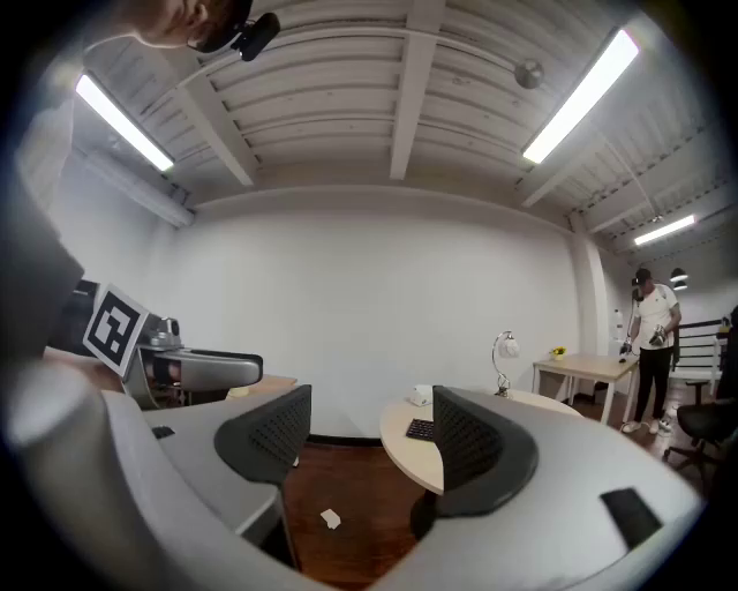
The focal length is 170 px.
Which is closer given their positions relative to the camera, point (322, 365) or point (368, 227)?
point (322, 365)

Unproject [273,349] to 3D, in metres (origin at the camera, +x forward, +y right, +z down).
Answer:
(1.501, -0.929, 0.496)

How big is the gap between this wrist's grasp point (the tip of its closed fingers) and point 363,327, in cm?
145.2

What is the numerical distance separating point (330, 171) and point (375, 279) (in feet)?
4.330

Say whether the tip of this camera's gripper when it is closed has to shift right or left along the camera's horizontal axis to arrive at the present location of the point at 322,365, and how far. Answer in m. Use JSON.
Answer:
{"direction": "left", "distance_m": 0.437}

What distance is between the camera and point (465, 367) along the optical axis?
1.501 metres

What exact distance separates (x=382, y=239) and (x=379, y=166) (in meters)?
0.878

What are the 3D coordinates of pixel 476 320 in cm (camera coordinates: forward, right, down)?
(156.5, 104.7, 22.9)

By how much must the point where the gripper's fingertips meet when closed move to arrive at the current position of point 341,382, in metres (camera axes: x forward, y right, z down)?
(1.366, -0.258, 0.720)

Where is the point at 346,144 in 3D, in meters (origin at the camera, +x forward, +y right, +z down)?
(1.465, -0.257, -1.589)

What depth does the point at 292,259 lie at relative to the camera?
161.7 centimetres

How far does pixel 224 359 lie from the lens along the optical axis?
0.431 feet

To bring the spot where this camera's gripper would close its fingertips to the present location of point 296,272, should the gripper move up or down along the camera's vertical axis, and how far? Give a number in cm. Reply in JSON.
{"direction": "up", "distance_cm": 28.8}

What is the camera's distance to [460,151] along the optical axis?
141.5 centimetres

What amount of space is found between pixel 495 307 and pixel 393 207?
149.7 centimetres

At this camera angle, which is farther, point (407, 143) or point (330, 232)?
point (330, 232)

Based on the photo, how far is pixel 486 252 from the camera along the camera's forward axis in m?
1.666

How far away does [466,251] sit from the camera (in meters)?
1.662

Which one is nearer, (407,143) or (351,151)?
(407,143)

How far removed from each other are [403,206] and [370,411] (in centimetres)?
207.4

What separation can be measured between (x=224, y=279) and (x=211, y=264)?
1.039 ft

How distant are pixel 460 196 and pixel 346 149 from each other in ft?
4.400

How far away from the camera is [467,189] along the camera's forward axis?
1656 millimetres

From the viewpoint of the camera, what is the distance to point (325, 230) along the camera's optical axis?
65.46 inches

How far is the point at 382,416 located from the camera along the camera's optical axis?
73.4 centimetres
